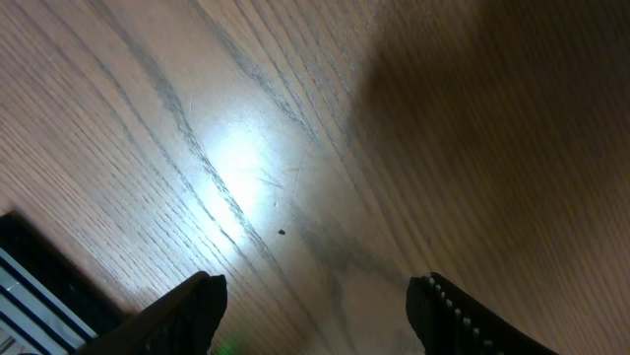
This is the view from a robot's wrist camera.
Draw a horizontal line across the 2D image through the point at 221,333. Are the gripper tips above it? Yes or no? Yes.
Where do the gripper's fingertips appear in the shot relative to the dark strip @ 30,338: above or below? The gripper's fingertips appear above the dark strip @ 30,338 in the shot.
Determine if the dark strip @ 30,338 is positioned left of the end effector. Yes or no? yes
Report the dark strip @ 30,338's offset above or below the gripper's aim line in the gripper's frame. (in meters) Shift 0.140 meters down.
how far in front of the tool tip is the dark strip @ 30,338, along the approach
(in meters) 0.089 meters or so.
